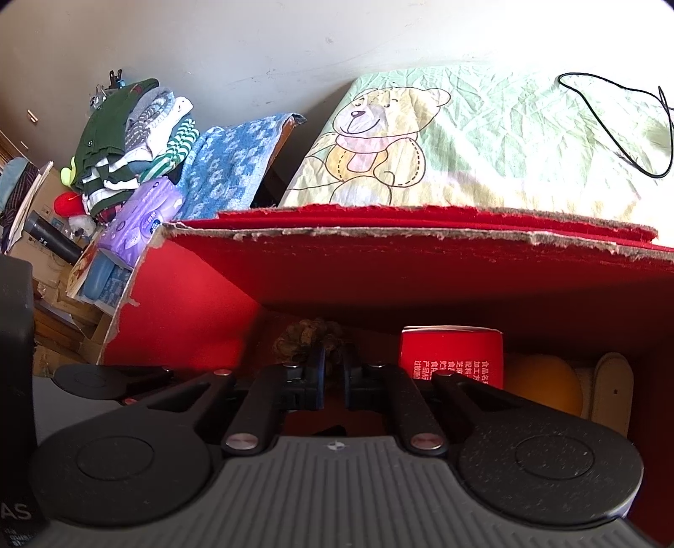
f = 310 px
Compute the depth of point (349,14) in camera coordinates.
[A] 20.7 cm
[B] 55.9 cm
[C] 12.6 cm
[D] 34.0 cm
[D]
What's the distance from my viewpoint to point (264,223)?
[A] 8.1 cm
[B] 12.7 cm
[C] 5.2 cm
[B]
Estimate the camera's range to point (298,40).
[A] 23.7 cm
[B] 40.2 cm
[B]
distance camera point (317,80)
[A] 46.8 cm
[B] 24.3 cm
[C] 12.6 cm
[A]
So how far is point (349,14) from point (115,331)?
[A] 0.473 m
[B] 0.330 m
[A]
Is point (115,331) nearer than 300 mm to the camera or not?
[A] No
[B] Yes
[B]
